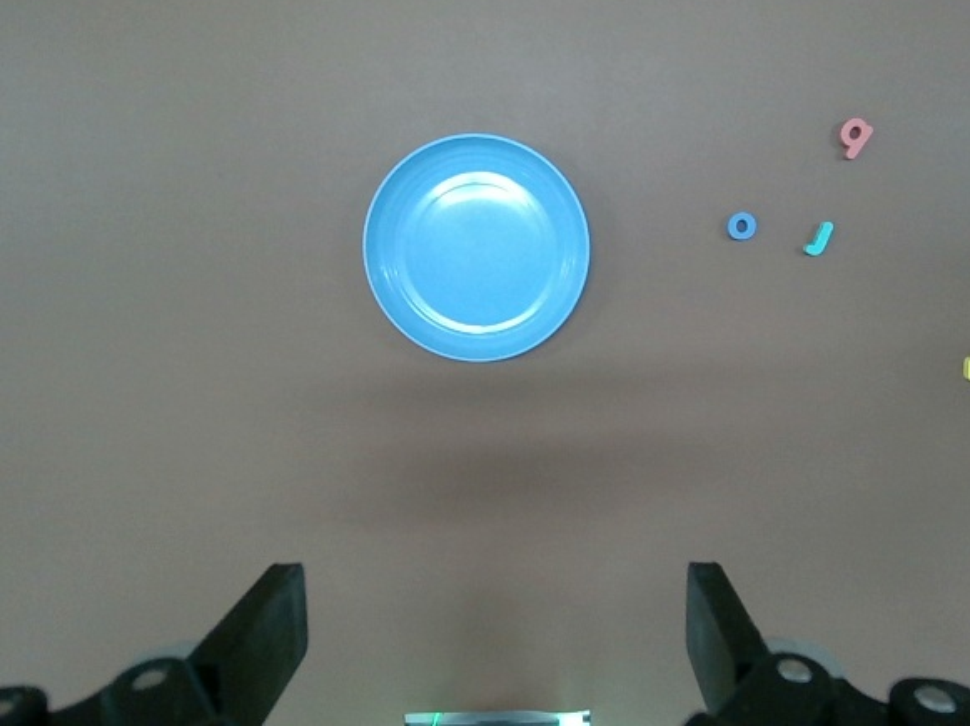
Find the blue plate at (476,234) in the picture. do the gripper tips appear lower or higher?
Lower
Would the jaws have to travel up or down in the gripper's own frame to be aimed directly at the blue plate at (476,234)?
Up
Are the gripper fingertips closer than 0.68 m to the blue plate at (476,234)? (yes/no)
Yes
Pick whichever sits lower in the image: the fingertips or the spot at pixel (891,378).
The fingertips
